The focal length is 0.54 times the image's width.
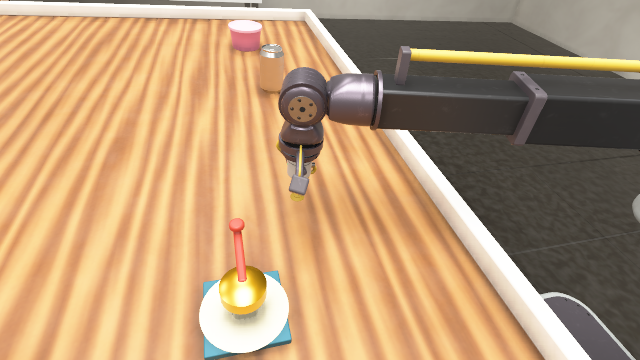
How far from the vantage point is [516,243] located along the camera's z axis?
1738mm

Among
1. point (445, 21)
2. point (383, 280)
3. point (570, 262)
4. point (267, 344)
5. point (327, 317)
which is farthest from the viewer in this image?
point (445, 21)

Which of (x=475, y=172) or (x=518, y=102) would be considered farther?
(x=475, y=172)

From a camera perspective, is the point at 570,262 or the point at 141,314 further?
the point at 570,262

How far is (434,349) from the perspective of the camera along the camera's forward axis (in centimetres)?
47.5

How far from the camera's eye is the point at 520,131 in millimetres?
478

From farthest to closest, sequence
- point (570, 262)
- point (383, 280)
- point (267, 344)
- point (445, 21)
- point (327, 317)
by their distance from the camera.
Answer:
1. point (445, 21)
2. point (570, 262)
3. point (383, 280)
4. point (327, 317)
5. point (267, 344)

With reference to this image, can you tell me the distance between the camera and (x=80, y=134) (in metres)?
0.77

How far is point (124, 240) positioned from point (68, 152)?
29.7 cm

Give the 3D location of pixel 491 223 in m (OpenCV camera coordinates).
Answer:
(0.897, 0.228, 1.831)

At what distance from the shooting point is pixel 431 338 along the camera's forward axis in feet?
1.60

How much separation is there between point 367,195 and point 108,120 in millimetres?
627

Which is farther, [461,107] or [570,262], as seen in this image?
[570,262]

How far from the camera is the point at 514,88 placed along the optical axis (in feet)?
1.57

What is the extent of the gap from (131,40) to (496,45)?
13.826ft

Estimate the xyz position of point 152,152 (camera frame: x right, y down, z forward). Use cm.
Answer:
(-35.6, -5.8, 74.5)

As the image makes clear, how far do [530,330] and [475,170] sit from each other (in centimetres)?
183.8

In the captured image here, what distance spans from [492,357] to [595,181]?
231.1cm

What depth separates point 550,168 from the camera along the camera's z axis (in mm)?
2277

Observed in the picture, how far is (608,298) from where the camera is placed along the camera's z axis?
5.042 ft

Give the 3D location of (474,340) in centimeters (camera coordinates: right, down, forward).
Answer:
(21.6, 22.5, 49.0)

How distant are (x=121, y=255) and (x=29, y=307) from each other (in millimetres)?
122

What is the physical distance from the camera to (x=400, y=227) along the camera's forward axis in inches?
25.34
